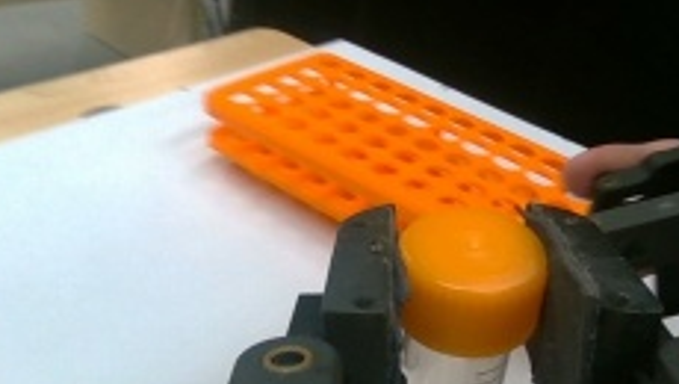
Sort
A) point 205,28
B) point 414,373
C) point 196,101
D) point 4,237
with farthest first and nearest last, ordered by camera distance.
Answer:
point 205,28
point 196,101
point 4,237
point 414,373

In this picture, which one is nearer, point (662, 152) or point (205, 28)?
point (662, 152)

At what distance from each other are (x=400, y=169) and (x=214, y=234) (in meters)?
0.11

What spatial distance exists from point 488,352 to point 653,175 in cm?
13.4

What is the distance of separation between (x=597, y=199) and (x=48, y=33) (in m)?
2.29

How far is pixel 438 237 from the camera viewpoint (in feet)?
0.35

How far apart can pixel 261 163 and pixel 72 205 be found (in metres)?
0.11

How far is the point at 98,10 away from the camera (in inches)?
84.94

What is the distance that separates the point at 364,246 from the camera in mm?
99

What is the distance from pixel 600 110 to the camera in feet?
3.43

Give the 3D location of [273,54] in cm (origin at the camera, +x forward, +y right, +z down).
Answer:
(64.8, -6.2, -13.2)

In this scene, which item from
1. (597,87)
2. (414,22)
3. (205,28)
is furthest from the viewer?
(205,28)

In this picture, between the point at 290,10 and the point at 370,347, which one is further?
the point at 290,10

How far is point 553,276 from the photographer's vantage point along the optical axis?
0.09 m

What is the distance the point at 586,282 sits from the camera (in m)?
0.08

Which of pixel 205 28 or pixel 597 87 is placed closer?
pixel 597 87

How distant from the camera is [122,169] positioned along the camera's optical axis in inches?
16.45

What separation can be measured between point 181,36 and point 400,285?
1.91m

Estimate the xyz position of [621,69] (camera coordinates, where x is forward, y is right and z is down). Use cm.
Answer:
(100.4, 45.0, -19.5)

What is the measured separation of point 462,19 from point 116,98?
829mm

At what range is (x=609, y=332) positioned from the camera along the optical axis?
0.246ft

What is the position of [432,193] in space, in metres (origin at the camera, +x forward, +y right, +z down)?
(0.344, 0.051, 0.001)

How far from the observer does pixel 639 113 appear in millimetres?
999
